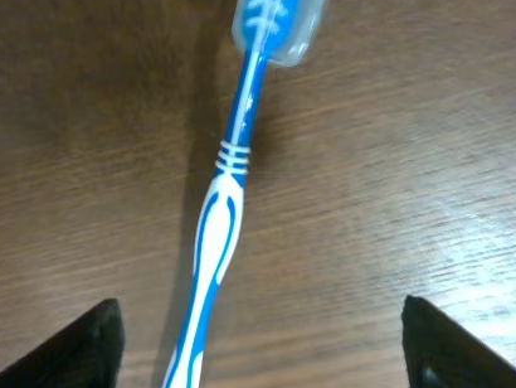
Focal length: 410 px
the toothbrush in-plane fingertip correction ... right: 5 millimetres / up: 67 millimetres
